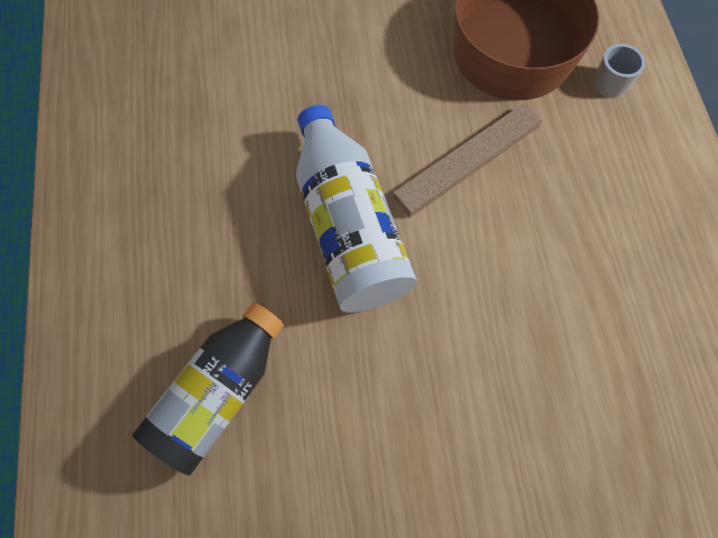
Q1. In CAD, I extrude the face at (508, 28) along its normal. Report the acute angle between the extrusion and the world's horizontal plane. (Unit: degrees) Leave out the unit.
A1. 90

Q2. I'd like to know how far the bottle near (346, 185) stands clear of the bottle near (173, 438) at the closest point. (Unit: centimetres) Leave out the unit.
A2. 4

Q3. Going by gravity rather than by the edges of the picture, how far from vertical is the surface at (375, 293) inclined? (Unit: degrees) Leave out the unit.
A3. 0

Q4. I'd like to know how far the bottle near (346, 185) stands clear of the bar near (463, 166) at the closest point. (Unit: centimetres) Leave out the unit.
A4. 2

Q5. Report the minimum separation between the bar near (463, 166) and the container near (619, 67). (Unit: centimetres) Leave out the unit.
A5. 7

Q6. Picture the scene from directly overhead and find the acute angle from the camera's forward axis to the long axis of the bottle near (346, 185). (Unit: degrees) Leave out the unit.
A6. 19

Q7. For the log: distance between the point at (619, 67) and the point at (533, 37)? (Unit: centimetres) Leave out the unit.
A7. 9

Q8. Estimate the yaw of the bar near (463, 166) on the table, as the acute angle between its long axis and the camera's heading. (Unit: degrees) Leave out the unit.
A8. 52

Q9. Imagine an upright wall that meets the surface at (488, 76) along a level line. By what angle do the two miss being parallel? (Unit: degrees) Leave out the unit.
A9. 7

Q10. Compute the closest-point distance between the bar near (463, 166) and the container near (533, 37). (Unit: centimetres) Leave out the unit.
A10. 1

